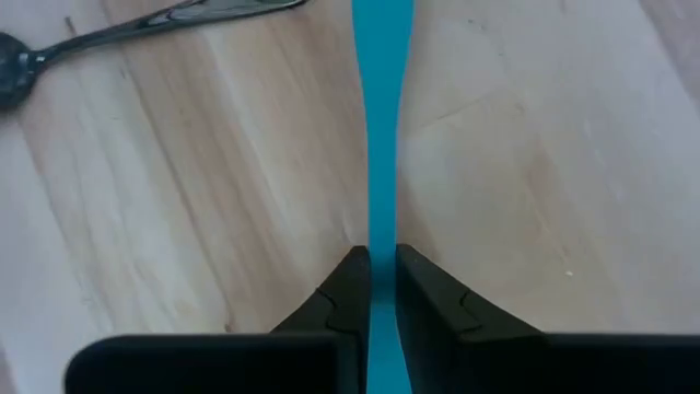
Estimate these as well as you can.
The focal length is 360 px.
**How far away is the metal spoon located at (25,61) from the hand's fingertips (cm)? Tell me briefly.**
Estimated at 16.0 cm.

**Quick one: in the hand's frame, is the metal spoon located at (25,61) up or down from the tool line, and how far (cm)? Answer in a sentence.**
Move 5.9 cm up.

